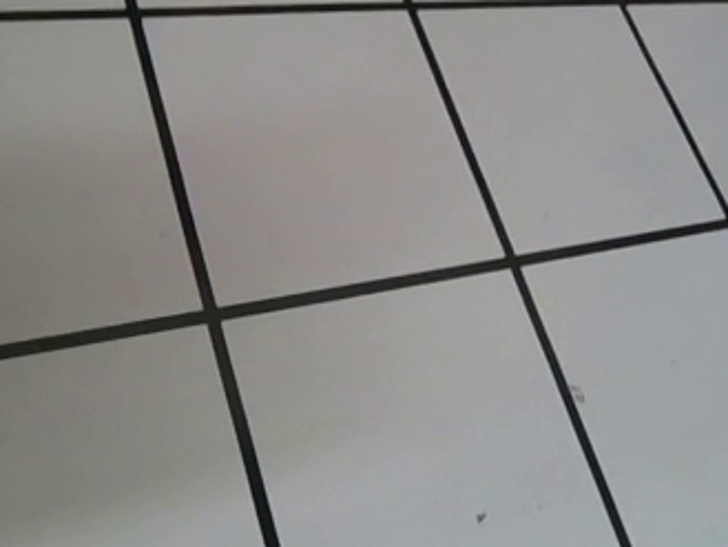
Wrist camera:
Query: What is the distance between the camera and pixel x=144, y=5?
[A] 15.8 inches
[B] 6.8 inches
[C] 4.5 inches
[D] 10.4 inches
Result: D
Query: Pixel x=133, y=213 — depth?
[A] 4.4 inches
[B] 9.3 inches
Result: B
Query: Compared with pixel x=720, y=167, is pixel x=52, y=67 closer to the camera?
[A] No
[B] Yes
Result: B
